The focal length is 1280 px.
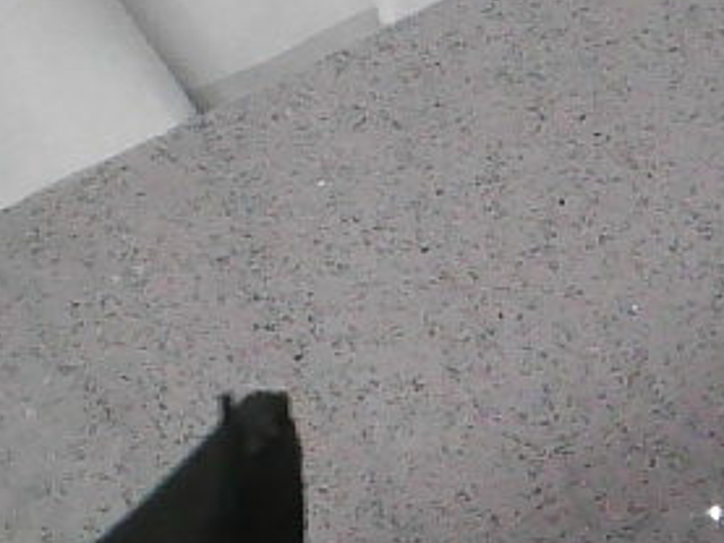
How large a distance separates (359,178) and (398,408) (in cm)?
10.3

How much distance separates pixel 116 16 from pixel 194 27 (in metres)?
0.05

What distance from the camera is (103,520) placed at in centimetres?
48.3

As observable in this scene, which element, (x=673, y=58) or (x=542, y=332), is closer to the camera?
(x=542, y=332)

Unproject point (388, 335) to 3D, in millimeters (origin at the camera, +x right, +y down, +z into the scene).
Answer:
(10, 24, 492)

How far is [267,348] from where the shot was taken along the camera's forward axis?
0.50 m

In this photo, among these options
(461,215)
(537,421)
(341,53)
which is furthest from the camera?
(341,53)

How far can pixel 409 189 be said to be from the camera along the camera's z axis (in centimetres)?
52.2

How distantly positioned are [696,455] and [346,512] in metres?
0.12

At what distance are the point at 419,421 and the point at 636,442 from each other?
7.8cm

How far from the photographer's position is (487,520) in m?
0.45

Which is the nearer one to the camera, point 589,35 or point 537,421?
point 537,421

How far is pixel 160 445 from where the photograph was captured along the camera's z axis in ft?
1.61

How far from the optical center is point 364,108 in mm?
546

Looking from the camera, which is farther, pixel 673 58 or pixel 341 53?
pixel 341 53

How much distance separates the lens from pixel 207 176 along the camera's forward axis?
1.794 feet

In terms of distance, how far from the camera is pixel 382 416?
1.563 feet

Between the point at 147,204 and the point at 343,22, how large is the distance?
0.370 feet

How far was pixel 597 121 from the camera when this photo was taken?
51.6cm

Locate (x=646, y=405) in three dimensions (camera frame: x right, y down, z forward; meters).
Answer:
(0.100, 0.048, 0.454)

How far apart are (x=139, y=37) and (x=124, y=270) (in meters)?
0.09

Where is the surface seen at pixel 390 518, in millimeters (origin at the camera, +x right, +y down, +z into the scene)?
(11, 84, 458)

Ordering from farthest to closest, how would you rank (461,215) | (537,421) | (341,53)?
1. (341,53)
2. (461,215)
3. (537,421)
